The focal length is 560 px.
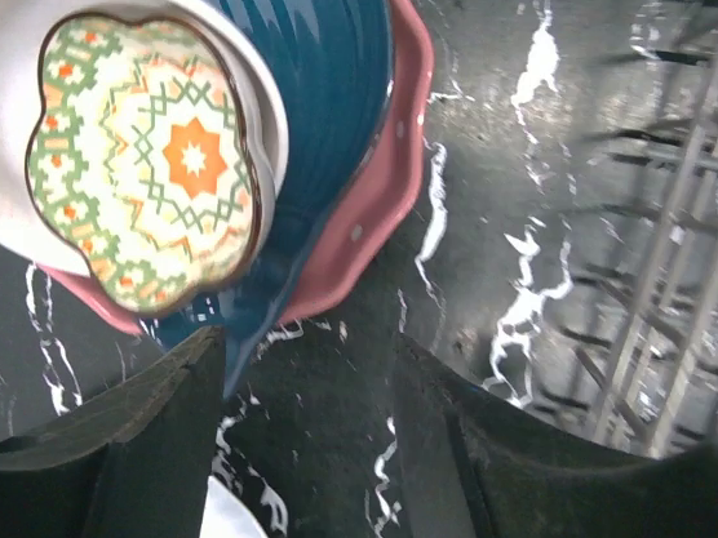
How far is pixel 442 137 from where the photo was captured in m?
0.230

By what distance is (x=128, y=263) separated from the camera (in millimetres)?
192

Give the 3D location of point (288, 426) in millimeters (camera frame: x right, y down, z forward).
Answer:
(-34, 75, 264)

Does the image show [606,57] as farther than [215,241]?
Yes

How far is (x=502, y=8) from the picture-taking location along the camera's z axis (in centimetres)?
21.8

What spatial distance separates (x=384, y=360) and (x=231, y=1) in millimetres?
156

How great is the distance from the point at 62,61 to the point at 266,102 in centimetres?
7.2

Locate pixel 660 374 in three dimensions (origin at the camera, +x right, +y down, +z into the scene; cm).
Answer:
(12.3, 4.3, 23.7)

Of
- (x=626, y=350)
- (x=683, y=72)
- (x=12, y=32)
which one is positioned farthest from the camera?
(x=626, y=350)

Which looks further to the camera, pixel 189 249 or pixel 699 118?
pixel 699 118

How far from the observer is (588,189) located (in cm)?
22.7

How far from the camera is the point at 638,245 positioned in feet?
0.749

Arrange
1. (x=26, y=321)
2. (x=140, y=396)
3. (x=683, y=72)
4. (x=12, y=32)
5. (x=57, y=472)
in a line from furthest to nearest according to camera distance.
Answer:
(x=26, y=321), (x=683, y=72), (x=12, y=32), (x=140, y=396), (x=57, y=472)

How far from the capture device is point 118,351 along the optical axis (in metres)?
0.269

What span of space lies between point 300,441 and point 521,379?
0.105 m

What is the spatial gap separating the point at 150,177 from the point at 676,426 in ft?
0.762

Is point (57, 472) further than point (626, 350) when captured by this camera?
No

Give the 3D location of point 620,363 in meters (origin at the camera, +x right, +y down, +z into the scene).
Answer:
(0.107, 0.039, 0.238)

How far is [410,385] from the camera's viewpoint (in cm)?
11.5

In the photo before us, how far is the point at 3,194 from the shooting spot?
0.606 ft

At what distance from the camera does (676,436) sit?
0.240 m

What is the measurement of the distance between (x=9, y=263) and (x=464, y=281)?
0.731 ft
